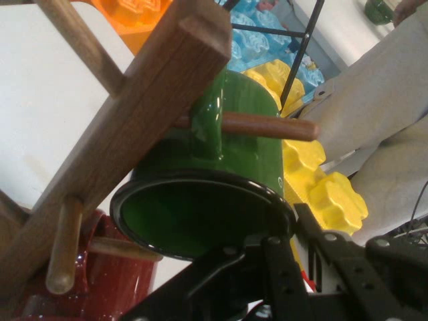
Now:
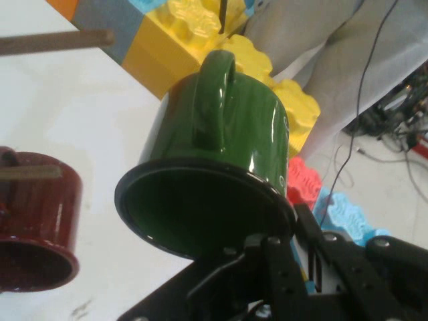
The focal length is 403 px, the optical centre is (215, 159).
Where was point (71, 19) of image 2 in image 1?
hidden
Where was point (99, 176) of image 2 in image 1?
hidden
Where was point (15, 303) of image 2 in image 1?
out of view
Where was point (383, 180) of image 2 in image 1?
hidden
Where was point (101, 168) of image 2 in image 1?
hidden
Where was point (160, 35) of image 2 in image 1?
hidden
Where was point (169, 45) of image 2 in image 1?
hidden
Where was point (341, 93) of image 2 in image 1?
[390, 197]
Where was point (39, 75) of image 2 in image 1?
hidden
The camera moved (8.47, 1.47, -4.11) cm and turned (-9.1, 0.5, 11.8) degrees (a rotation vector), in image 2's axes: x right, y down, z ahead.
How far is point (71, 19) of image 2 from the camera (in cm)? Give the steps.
Same point in image 1: hidden, so can't triangulate
Depth by eye ≈ 89.7 cm
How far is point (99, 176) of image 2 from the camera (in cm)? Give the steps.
Same point in image 1: hidden, so can't triangulate
Depth by eye ≈ 49.2 cm
